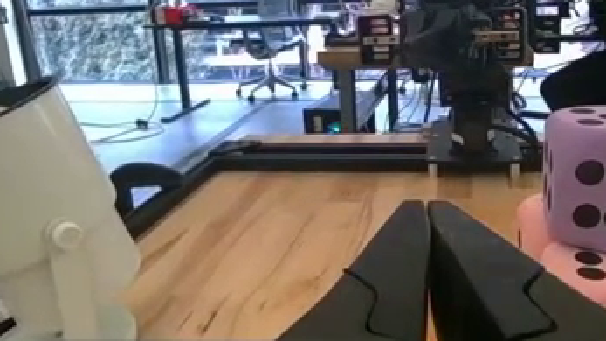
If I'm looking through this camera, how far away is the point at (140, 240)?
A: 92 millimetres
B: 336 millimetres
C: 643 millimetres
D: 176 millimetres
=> C
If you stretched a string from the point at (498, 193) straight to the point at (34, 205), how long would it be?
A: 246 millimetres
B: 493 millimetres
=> B
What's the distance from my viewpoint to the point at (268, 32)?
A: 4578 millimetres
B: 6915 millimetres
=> A
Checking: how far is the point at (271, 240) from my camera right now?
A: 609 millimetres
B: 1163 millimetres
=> A
